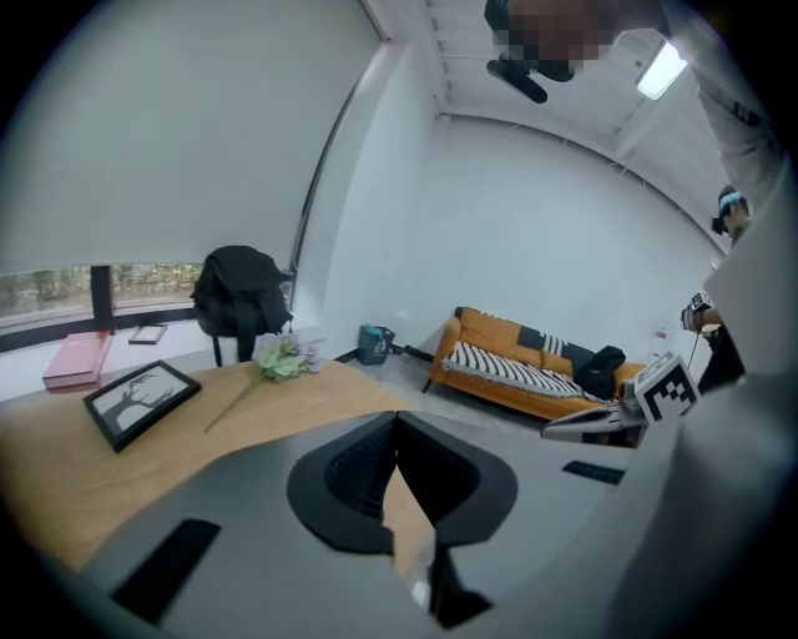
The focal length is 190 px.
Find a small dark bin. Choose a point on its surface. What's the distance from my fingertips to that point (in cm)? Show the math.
Where the fingertips would meet: at (406, 409), depth ≈ 11.0 cm
Small dark bin: at (375, 340), depth ≈ 144.6 cm
Ahead = object depth − fingertip depth = 144.6 − 11.0 = 133.6 cm
Right of the fingertips ≈ -14.7 cm
Down from the fingertips ≈ 8.0 cm
Straight-line distance = √(ahead² + right² + down²) = √(133.6² + (-14.7)² + 8.0²) = 134.6 cm
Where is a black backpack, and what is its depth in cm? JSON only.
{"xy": [240, 300], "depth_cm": 58.1}
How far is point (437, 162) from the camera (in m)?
1.568
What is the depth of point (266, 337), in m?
0.405
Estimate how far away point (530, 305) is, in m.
1.480
